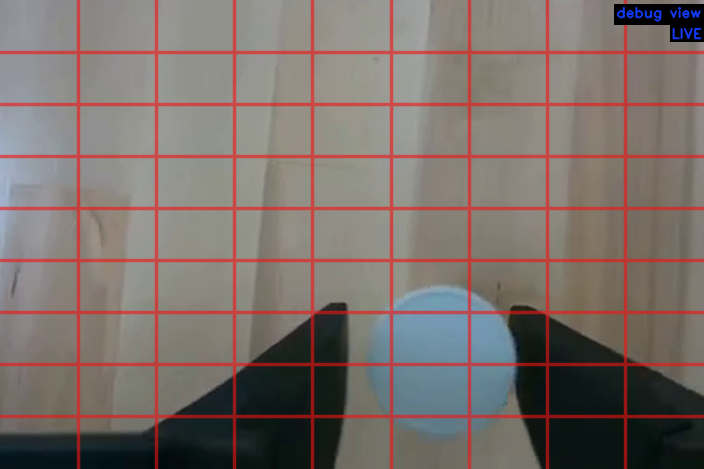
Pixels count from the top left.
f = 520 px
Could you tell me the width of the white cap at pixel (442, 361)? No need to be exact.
~3 cm
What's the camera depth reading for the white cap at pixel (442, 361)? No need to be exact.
~9 cm
